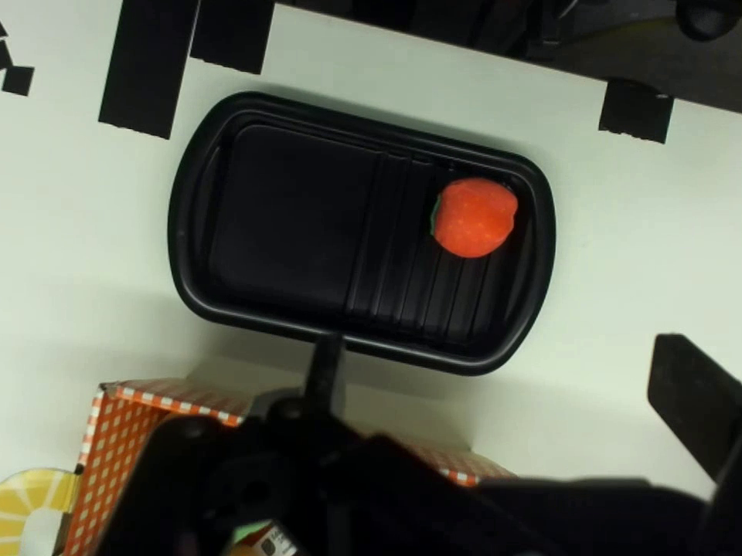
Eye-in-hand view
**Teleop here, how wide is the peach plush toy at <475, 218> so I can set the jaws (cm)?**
About 5.1 centimetres.

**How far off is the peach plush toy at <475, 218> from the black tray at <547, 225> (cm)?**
~6.0 centimetres

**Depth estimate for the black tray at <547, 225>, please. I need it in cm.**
Maybe 38.0 centimetres.

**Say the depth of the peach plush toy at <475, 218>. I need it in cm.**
About 35.2 centimetres.

